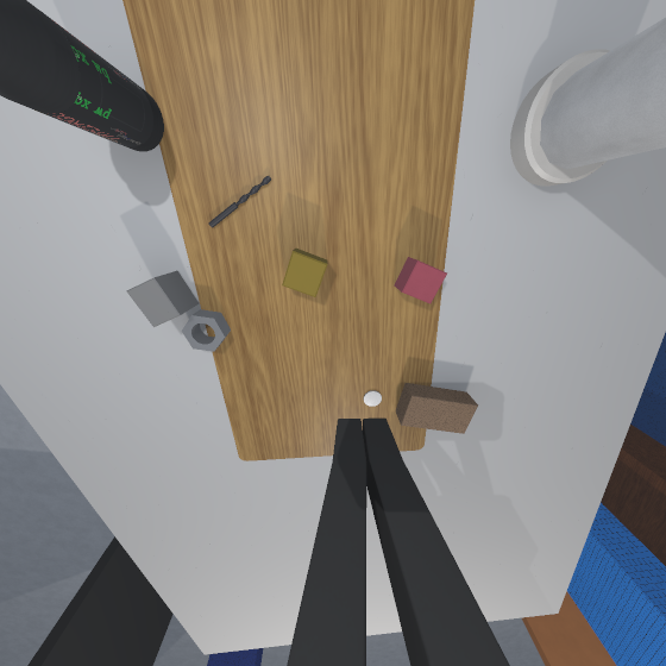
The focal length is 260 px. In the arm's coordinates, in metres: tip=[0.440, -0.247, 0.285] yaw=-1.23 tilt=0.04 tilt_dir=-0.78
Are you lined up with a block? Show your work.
Block: at (305, 272)
Going straight down, the gripper lands at: (338, 305)
Error right in the picture ≈ -0.031 m
Error up in the picture ≈ 0.043 m
Picture right, in the arm's axes = (cos(yaw), sin(yaw)) = (cos(-1.23), sin(-1.23)) = (0.334, -0.942)
Picture up, in the arm's axes = (-sin(yaw), cos(yaw)) = (0.942, 0.334)
Move = error right · picture right + error up · picture up = -0.031 · (0.334, -0.942) + 0.043 · (0.942, 0.334) = (0.030, 0.044) m
Goal = tip + move = (0.440, -0.247) + (0.030, 0.044) = (0.470, -0.203) m
Length of the move = √(0.030² + 0.044²) = 0.053 m
Lined up (within 0.02 m)? 0.053 ≥ 0.02, so no
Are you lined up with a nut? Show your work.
Nut: at (200, 337)
Going straight down, the gripper lands at: (338, 305)
Error right in the picture ≈ -0.153 m
Error up in the picture ≈ -0.027 m
Picture right, in the arm's axes = (cos(yaw), sin(yaw)) = (cos(-1.23), sin(-1.23)) = (0.334, -0.942)
Picture up, in the arm's axes = (-sin(yaw), cos(yaw)) = (0.942, 0.334)
Move = error right · picture right + error up · picture up = -0.153 · (0.334, -0.942) + (-0.027) · (0.942, 0.334) = (-0.077, 0.135) m
Goal = tip + move = (0.440, -0.247) + (-0.077, 0.135) = (0.363, -0.112) m
Length of the move = √((-0.077)² + 0.135²) = 0.155 m
Lined up (within 0.02 m)? 0.155 ≥ 0.02, so no
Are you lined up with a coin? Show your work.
Coin: at (372, 399)
Going straight down, the gripper lands at: (338, 305)
Error right in the picture ≈ 0.043 m
Error up in the picture ≈ -0.125 m
Picture right, in the arm's axes = (cos(yaw), sin(yaw)) = (cos(-1.23), sin(-1.23)) = (0.334, -0.942)
Picture up, in the arm's axes = (-sin(yaw), cos(yaw)) = (0.942, 0.334)
Move = error right · picture right + error up · picture up = 0.043 · (0.334, -0.942) + (-0.125) · (0.942, 0.334) = (-0.103, -0.082) m
Goal = tip + move = (0.440, -0.247) + (-0.103, -0.082) = (0.337, -0.329) m
Length of the move = √((-0.103)² + (-0.082)²) = 0.132 m
Lined up (within 0.02 m)? 0.132 ≥ 0.02, so no
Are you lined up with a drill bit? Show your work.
Drill bit: at (236, 205)
Going straight down, the gripper lands at: (338, 305)
Error right in the picture ≈ -0.093 m
Error up in the picture ≈ 0.102 m
Picture right, in the arm's axes = (cos(yaw), sin(yaw)) = (cos(-1.23), sin(-1.23)) = (0.334, -0.942)
Picture up, in the arm's axes = (-sin(yaw), cos(yaw)) = (0.942, 0.334)
Move = error right · picture right + error up · picture up = -0.093 · (0.334, -0.942) + 0.102 · (0.942, 0.334) = (0.065, 0.122) m
Goal = tip + move = (0.440, -0.247) + (0.065, 0.122) = (0.505, -0.125) m
Length of the move = √(0.065² + 0.122²) = 0.138 m
Lined up (within 0.02 m)? 0.138 ≥ 0.02, so no
